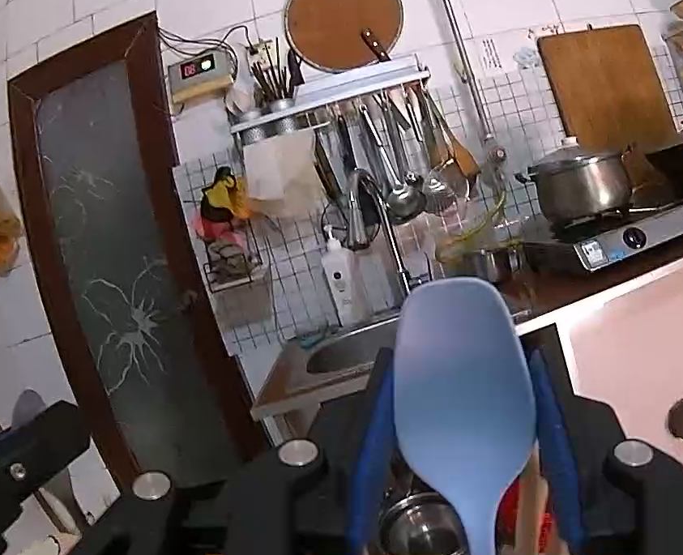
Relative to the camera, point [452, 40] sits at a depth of 5 ft.
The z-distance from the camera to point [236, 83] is 5 ft.
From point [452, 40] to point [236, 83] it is 2 ft.
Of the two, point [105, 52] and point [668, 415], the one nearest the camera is point [668, 415].
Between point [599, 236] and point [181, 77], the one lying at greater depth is point [181, 77].
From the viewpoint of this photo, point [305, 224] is 5 ft away.
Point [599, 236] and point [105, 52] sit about 5 ft from each other.
